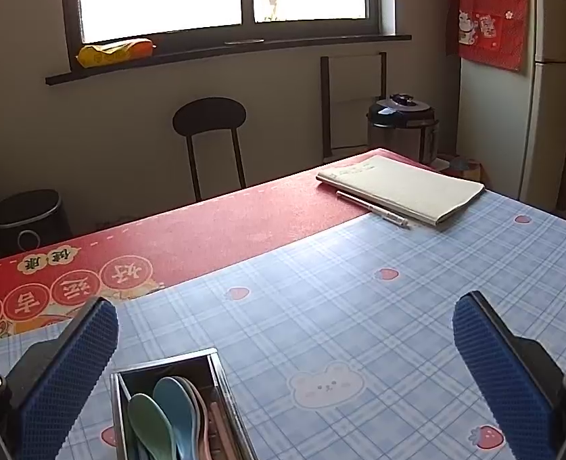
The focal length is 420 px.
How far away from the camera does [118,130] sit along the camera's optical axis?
1.242 metres

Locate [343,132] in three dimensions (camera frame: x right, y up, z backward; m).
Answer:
(0.261, 0.417, -1.755)

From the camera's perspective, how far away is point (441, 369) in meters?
0.359

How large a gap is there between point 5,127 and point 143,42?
514 millimetres

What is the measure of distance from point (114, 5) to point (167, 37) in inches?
9.03

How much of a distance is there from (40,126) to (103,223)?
39.6 cm

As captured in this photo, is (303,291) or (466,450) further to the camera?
(303,291)

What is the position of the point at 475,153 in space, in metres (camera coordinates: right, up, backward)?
(0.976, 0.367, -1.929)

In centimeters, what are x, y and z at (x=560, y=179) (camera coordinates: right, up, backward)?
(153.1, 23.0, -192.1)

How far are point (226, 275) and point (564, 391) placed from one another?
1.556 ft

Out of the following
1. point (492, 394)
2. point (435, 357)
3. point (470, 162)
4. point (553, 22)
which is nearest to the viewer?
point (492, 394)

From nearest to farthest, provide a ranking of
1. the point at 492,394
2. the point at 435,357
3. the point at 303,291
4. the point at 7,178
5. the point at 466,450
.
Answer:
the point at 492,394
the point at 466,450
the point at 435,357
the point at 303,291
the point at 7,178

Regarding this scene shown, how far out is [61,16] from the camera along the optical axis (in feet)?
3.300

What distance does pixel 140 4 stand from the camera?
4.092 feet

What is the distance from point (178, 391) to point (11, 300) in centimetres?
31.7

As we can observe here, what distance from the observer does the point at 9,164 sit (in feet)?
3.536

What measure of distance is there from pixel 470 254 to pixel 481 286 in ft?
0.231

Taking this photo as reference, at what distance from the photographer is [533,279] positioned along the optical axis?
0.452 metres

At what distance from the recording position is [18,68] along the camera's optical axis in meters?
0.993

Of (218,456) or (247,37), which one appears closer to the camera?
(218,456)

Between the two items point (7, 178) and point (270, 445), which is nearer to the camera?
point (270, 445)

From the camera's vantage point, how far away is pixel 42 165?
1145 mm

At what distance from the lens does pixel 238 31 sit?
146.1 cm
